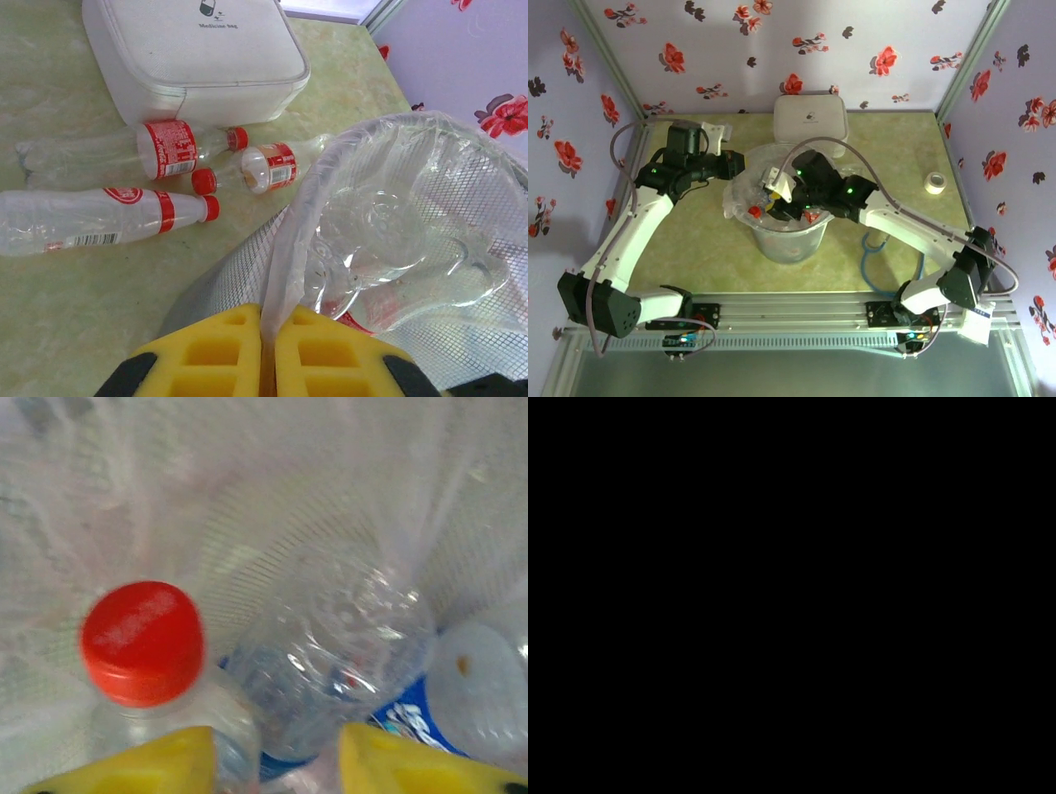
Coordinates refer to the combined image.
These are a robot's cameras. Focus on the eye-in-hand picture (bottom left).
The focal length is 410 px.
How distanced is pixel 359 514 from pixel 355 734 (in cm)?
6.8

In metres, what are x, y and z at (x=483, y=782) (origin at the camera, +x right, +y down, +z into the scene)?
(0.035, 0.030, 0.064)

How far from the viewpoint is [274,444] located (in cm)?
9.9

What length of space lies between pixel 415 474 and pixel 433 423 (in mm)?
15

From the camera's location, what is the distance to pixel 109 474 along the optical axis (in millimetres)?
87

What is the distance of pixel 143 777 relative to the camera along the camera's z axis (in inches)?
2.84

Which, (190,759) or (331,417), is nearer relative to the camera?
(190,759)

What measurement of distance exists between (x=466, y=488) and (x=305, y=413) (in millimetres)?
64

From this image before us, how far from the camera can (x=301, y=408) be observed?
0.095 metres

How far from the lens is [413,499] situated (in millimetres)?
121

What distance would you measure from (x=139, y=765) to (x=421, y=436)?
0.102 m

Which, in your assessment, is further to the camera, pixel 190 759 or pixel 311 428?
pixel 311 428

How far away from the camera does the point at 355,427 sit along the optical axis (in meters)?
0.101

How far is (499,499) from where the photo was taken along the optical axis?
0.129 m

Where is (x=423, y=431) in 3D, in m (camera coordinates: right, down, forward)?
(0.042, -0.043, 0.104)

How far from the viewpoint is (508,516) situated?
133 millimetres

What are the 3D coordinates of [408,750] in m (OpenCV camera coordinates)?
(0.027, 0.029, 0.075)

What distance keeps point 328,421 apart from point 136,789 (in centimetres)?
9.0

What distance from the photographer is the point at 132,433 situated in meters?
0.085

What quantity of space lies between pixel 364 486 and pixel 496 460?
4.1 centimetres
